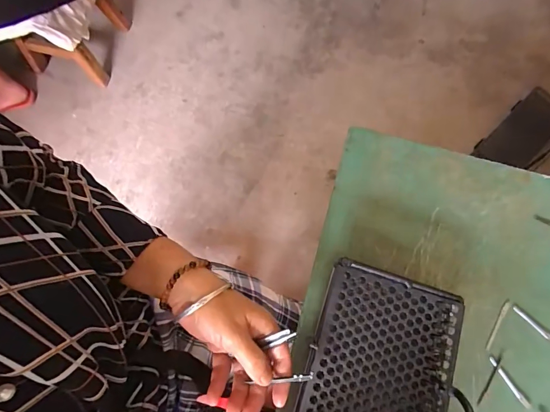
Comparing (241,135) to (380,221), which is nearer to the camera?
(380,221)

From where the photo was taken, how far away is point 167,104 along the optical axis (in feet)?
4.341

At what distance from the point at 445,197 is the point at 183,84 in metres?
1.152

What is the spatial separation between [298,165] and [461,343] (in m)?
0.859

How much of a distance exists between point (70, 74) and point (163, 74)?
0.353 metres

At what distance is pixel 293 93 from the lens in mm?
1342

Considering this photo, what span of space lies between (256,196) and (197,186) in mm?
197

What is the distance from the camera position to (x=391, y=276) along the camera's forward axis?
15.28 inches

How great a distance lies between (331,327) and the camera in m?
0.373

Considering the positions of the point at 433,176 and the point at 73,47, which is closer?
the point at 433,176

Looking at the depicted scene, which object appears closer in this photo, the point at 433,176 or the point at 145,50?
the point at 433,176

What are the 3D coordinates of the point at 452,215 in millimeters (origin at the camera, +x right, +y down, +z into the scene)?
(248, 13, 479)

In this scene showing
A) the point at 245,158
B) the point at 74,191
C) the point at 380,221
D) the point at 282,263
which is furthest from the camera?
the point at 245,158

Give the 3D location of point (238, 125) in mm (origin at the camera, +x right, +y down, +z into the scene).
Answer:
(-124, -287, 1287)

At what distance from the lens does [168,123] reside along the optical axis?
129.0cm

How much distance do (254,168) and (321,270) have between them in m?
0.805

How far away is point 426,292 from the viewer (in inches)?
15.09

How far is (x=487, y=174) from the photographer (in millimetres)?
493

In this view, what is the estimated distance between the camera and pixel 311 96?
1.322 meters

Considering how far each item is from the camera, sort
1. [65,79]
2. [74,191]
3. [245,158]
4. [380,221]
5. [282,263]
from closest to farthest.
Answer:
1. [74,191]
2. [380,221]
3. [282,263]
4. [245,158]
5. [65,79]

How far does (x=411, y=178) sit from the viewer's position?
502mm

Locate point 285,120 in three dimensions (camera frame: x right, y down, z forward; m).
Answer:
(0.043, -0.306, 1.290)

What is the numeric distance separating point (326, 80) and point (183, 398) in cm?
118.8
